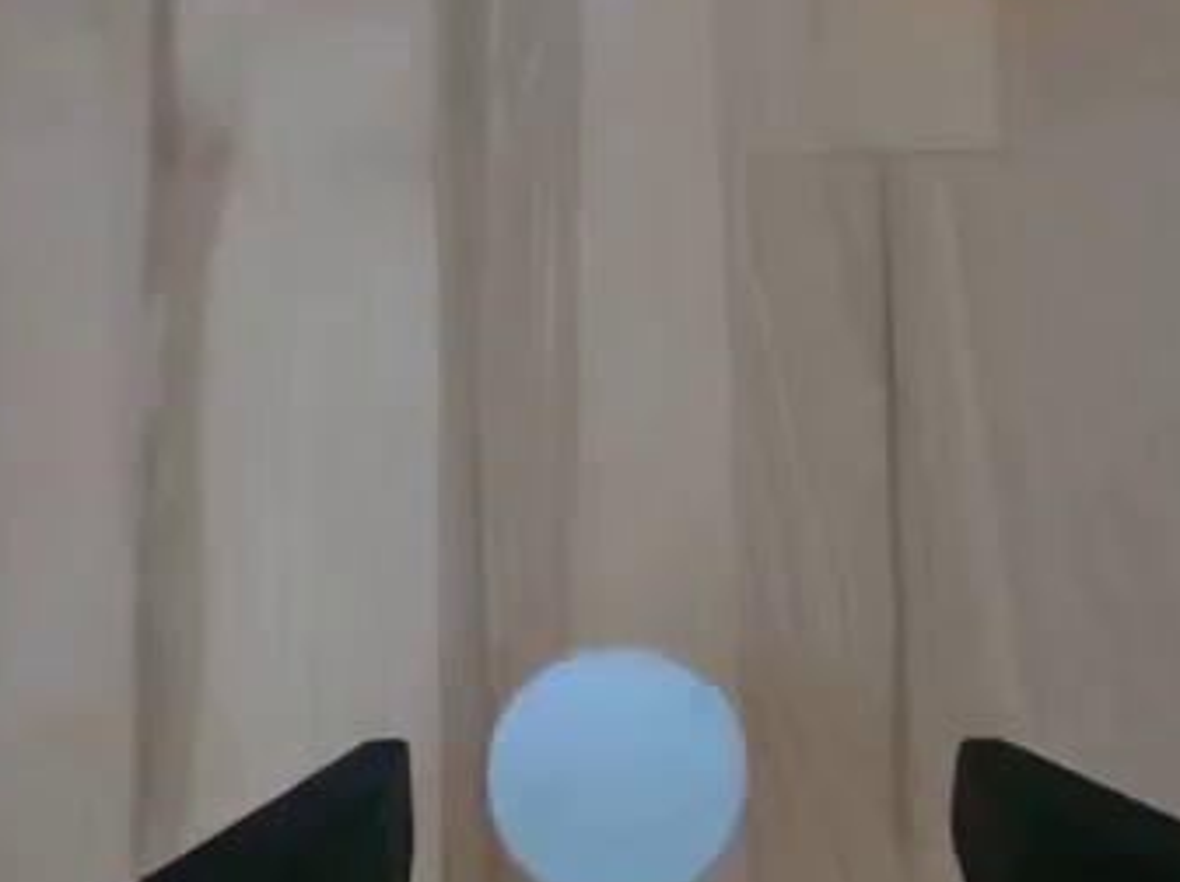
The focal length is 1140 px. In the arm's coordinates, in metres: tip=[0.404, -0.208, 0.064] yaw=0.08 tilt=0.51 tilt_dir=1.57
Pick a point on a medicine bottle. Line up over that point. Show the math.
Medicine bottle: pixel (614, 771)
Where the gripper would land: (685, 795)
Gap right in the picture ≈ -0.007 m
Gap up in the picture ≈ 0.003 m
Picture right, in the arm's axes = (cos(yaw), sin(yaw)) = (cos(0.08), sin(0.08)) = (0.997, 0.080)
Picture up, in the arm's axes = (-sin(yaw), cos(yaw)) = (-0.080, 0.997)
Move = gap right × picture right + gap up × picture up = -0.007 × (0.997, 0.080) + 0.003 × (-0.080, 0.997) = (-0.007, 0.002) m
Goal = tip + move = (0.404, -0.208) + (-0.007, 0.002) = (0.397, -0.206) m
Length of the move = √((-0.007)² + 0.002²) = 0.007 m
Lined up to begin with (within 0.02 m)? 0.007 < 0.02, so yes
